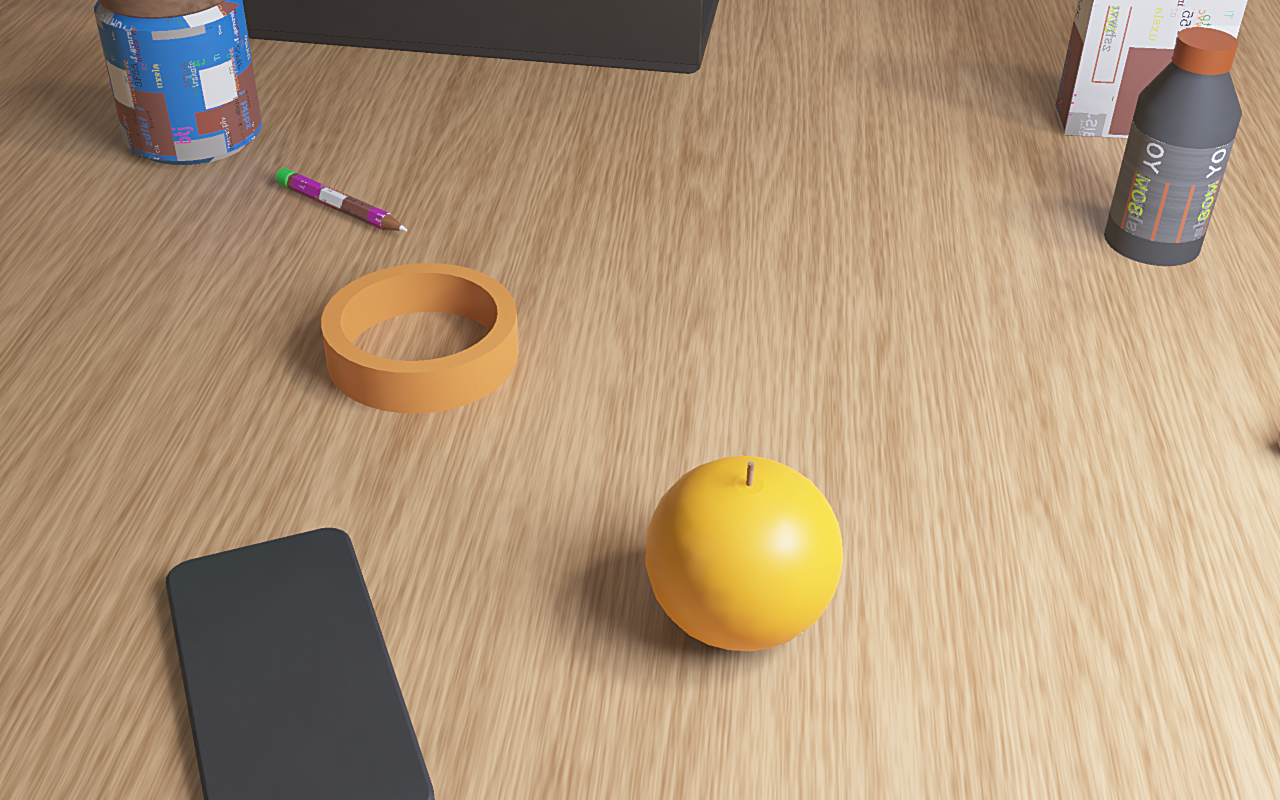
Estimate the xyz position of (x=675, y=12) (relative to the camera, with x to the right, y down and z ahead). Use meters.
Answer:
(0.023, -0.255, 0.935)

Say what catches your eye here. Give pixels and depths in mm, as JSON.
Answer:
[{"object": "pencil", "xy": [337, 200], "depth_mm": 809}]

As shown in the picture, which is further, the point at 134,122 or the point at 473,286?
the point at 134,122

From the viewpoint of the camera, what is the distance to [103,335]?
0.715 m

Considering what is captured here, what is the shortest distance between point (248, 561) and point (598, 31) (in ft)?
1.663

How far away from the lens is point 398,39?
982 millimetres

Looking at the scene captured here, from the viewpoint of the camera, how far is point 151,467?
63.6 cm

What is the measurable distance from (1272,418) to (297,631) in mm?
460

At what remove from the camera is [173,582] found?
0.568 m

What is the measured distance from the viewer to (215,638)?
21.45 inches

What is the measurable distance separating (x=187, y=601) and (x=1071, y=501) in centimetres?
37.7

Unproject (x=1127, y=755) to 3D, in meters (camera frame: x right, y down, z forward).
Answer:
(0.178, 0.130, 0.518)

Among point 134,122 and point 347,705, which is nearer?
point 347,705

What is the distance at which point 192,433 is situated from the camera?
2.150ft

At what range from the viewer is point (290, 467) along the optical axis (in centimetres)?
63.7

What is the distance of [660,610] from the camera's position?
1.875ft

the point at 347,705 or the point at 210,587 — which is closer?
the point at 347,705

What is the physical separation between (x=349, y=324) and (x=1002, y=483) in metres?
0.324
